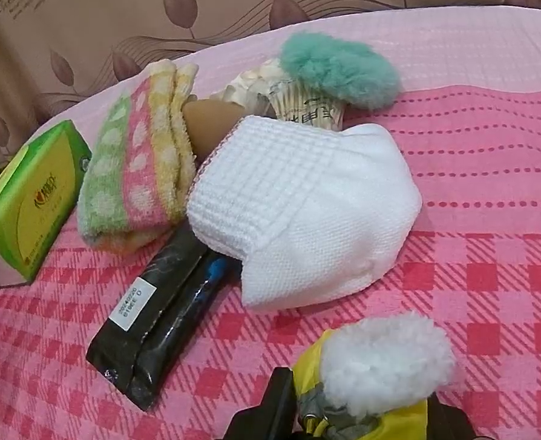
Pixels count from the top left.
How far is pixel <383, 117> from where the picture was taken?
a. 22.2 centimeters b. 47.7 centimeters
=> a
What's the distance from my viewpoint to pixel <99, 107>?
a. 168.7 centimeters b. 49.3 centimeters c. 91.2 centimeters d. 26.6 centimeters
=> b
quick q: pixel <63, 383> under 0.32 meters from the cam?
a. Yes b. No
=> a
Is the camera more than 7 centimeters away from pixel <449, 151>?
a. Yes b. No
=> a
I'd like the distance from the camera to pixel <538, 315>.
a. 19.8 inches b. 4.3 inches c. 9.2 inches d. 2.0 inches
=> b
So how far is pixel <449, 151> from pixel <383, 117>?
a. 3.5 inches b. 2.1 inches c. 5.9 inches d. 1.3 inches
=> b
